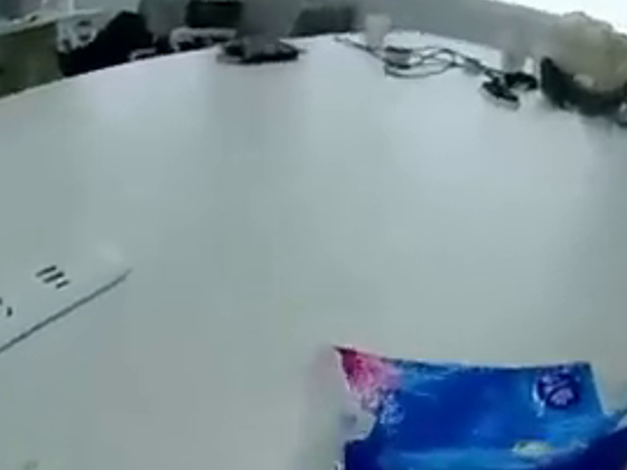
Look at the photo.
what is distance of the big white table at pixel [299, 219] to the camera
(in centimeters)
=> I'd estimate 33.7 centimeters.
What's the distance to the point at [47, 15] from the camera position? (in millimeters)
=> About 2594 millimeters from the camera.
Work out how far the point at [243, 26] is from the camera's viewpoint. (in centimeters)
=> It's roughly 196.8 centimeters from the lens.
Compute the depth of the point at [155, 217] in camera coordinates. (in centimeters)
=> Depth: 33.1 centimeters.
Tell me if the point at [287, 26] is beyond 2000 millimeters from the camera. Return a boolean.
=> False
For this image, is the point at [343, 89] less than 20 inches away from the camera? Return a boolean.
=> False
